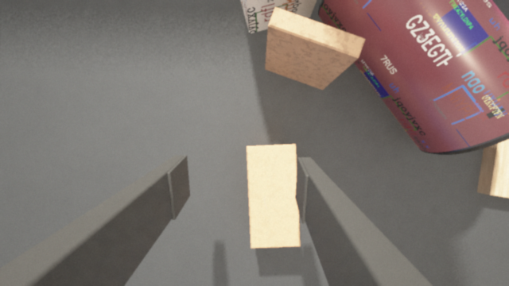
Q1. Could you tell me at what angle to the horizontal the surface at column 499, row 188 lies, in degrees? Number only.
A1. 0

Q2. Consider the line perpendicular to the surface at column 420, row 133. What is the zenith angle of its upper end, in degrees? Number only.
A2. 88

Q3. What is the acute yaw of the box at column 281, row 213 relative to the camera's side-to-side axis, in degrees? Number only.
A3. 87

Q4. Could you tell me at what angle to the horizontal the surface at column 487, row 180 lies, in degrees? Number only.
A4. 90

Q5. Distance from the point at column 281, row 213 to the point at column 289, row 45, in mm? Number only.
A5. 100

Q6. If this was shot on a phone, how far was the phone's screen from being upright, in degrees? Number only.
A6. 88

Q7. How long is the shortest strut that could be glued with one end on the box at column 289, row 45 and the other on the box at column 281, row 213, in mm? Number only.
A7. 47

